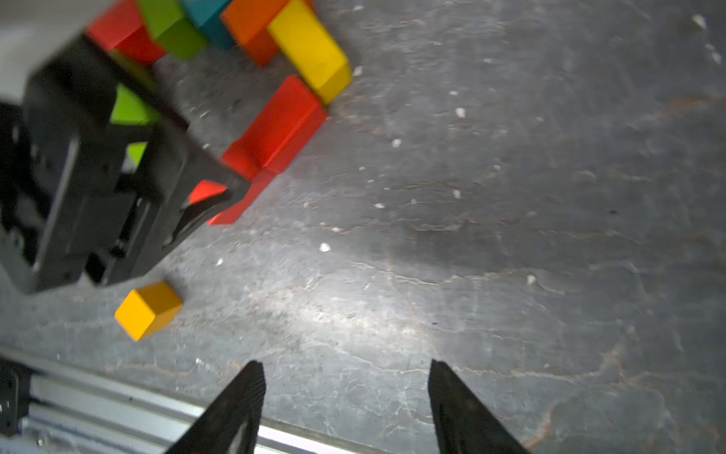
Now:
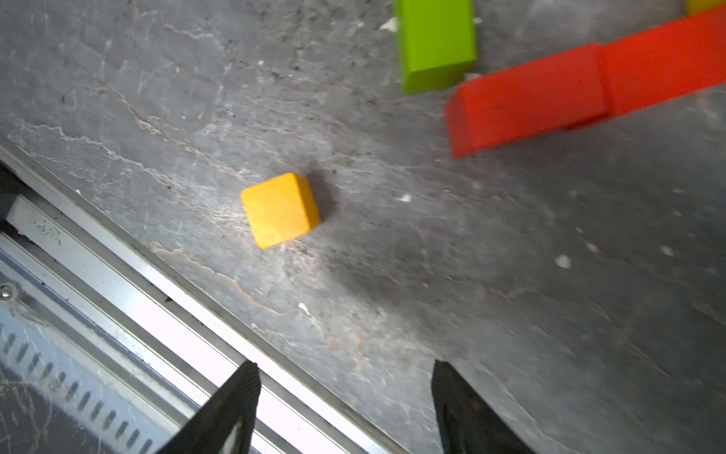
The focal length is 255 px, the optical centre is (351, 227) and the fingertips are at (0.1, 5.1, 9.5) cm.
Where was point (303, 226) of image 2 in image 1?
[151, 315]
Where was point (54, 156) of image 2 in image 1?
[40, 342]
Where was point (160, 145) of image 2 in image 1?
[88, 305]
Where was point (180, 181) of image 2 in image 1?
[104, 320]
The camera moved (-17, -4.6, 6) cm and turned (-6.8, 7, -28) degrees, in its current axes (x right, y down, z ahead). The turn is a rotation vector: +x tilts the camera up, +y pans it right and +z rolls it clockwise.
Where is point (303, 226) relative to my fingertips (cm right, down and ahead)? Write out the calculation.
In image 1: (151, 315)
Lens distortion: small
Without the rotation = (151, 315) rotated by (6.8, -7, 28) degrees = (85, 170)
Disparity in x = 85 - 303 = -218 px
Pixels from centre = 85 - 351 = -266 px
Depth = (focal length * move right - pixels from centre * move ahead) / disparity = (255 * (-17) - (-266) * 6) / (-218) = (-4335 - (-1596)) / (-218) = -2739 / (-218) = 12.6 cm
Right of the camera = (x - centre x) * depth / focal length = (303 - 351) * 12.6 / 255 = -2.4 cm
Down from the camera = (y - centre y) * depth / focal length = (226 - 227) * 12.6 / 255 = 0.0 cm
From the fingertips = (right, down, depth) - fingertips = (-2.4, 0.0, 12.6) - (0.1, 5.1, 9.5) = (-2.5, -5.1, 3.1) cm
Is that point where the fingertips would close? no
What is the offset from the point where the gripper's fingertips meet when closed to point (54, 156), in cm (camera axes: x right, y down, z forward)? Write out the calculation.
In image 1: (40, 342)
Lens distortion: small
Without the rotation = (40, 342) rotated by (6.8, -7, 28) degrees = (-62, 134)
Disparity in x = -62 - 54 = -116 px
Pixels from centre = -62 - 351 = -413 px
Depth = (focal length * move right - pixels from centre * move ahead) / disparity = (255 * (-17) - (-413) * 6) / (-116) = (-4335 - (-2478)) / (-116) = -1857 / (-116) = 16.0 cm
Right of the camera: about -18.7 cm
Down from the camera: about -4.2 cm
From the fingertips = (right, down, depth) - fingertips = (-18.7, -4.2, 16.0) - (0.1, 5.1, 9.5) = (-18.8, -9.3, 6.5) cm
Is that point where the fingertips would close? no
